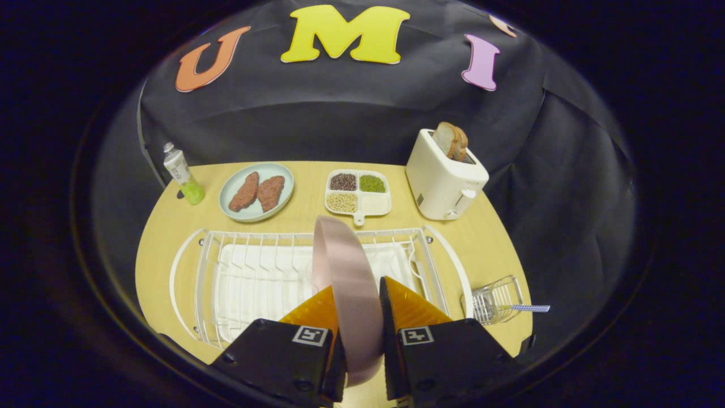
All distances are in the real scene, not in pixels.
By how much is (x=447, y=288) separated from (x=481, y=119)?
0.668m

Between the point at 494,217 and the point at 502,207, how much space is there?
497 millimetres

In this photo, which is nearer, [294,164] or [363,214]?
[363,214]

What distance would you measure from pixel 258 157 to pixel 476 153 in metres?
0.864

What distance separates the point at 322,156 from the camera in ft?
1.927

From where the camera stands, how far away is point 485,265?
36.0 centimetres

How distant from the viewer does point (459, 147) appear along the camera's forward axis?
13.53 inches

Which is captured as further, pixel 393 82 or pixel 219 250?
pixel 393 82

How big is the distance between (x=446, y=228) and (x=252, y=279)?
17.98 inches

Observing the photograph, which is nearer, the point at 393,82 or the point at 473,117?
the point at 393,82

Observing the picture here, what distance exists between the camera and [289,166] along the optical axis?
0.517 m

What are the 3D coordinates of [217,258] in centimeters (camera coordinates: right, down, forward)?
(-32.6, 12.3, 27.9)

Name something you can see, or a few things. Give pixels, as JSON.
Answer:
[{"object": "small wire basket", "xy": [498, 300]}, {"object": "pink plate", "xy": [346, 272]}, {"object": "blue checked handle", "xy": [529, 309]}, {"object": "small bottle", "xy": [182, 173]}, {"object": "white wire dish rack", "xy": [254, 278]}]

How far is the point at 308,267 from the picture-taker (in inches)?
12.04

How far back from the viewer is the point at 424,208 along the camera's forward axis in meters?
0.419

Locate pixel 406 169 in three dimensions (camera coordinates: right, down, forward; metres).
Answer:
(0.116, -0.132, 0.522)

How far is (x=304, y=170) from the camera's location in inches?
20.07

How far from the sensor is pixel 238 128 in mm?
425
